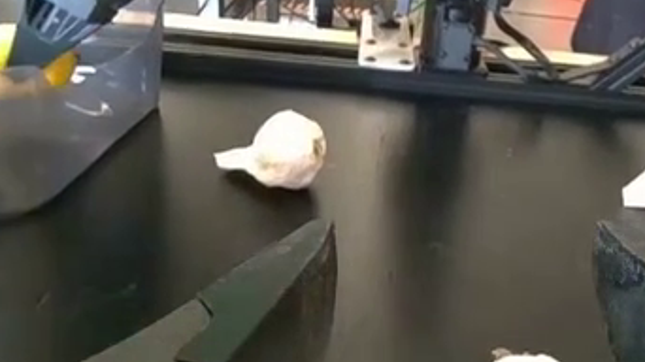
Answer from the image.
I want to know how far pixel (x=82, y=153) is from pixel (x=630, y=108). Measure in m. Answer: 0.436 m
I want to know how far pixel (x=70, y=170) is from pixel (x=157, y=38). Measure in m. Answer: 0.130 m
I want to know how far pixel (x=355, y=78) is from pixel (x=444, y=46). Measure in m. Answer: 0.082 m
i need the depth for pixel (x=82, y=153)
Measure in m. Answer: 0.377 m
Seen from the camera, which is farther off, pixel (x=70, y=170) or pixel (x=191, y=281)? Answer: pixel (x=70, y=170)
How far is pixel (x=444, y=46) from me, looking through this camera in m? Answer: 0.520 m
